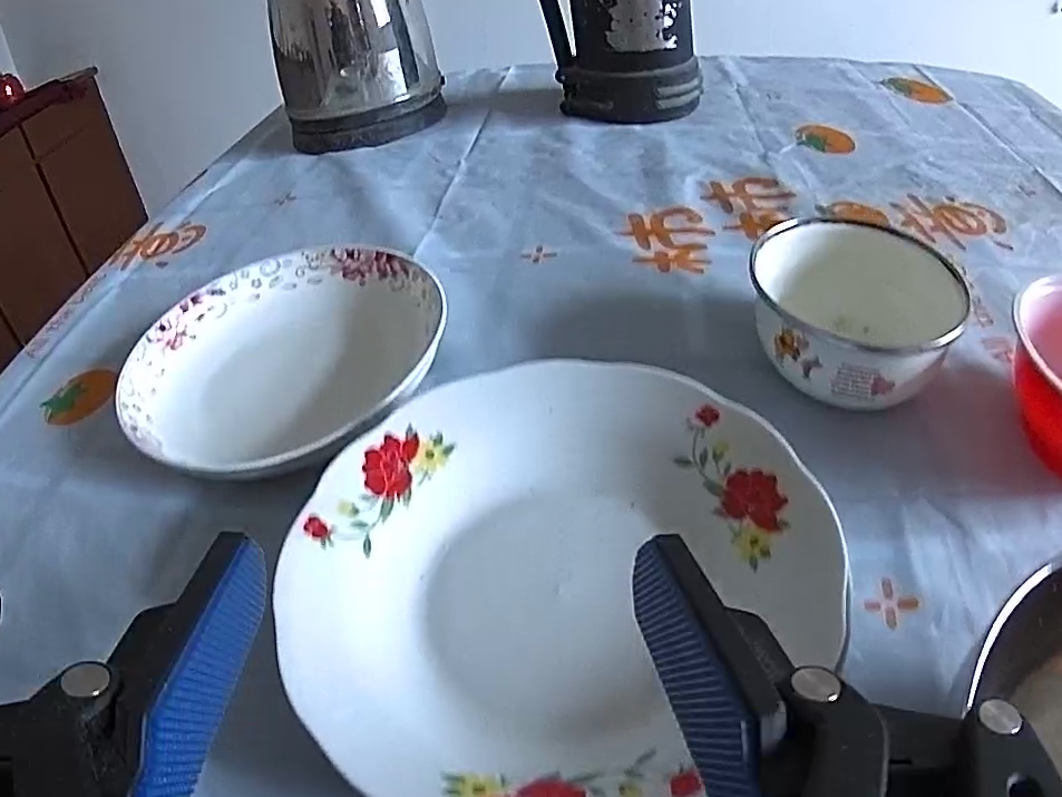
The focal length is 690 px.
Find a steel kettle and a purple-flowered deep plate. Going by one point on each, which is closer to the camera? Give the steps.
Steel kettle: at (350, 21), depth ≈ 56.4 cm
Purple-flowered deep plate: at (283, 356), depth ≈ 37.0 cm
Depths: 37.0 < 56.4
Answer: purple-flowered deep plate
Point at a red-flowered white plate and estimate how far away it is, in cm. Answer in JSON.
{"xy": [528, 580], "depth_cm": 22.8}
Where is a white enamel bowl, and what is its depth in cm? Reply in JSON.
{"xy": [863, 311], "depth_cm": 30.0}
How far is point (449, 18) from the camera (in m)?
1.757
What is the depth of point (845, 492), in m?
0.233
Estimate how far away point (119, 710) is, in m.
0.070
